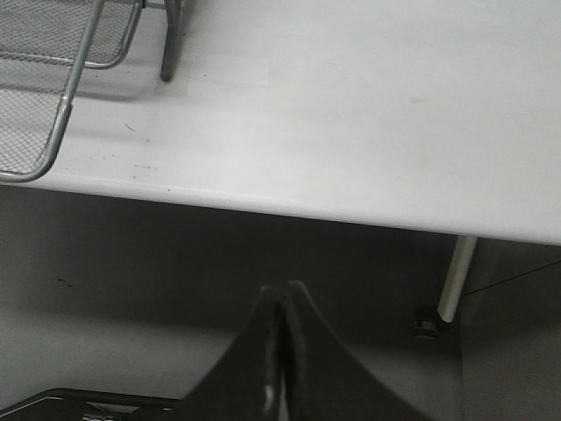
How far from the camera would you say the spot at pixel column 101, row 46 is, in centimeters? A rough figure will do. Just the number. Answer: 38
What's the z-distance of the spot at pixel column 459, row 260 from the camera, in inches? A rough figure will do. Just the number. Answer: 35
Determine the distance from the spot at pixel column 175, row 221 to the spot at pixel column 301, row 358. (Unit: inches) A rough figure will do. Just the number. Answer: 42
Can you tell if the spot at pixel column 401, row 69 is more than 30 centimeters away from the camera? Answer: Yes
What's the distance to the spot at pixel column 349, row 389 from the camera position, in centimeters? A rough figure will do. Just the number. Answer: 7
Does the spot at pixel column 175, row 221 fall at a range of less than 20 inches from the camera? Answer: No
